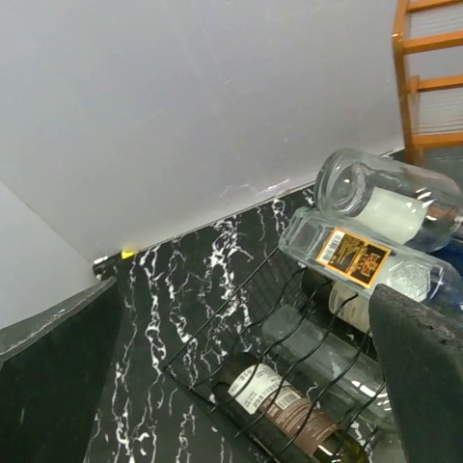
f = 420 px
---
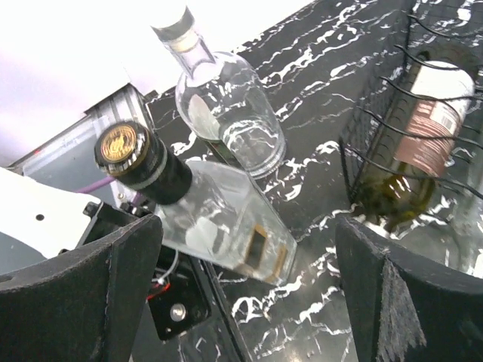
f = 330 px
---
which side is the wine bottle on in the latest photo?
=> Right
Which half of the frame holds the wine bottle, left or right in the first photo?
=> Right
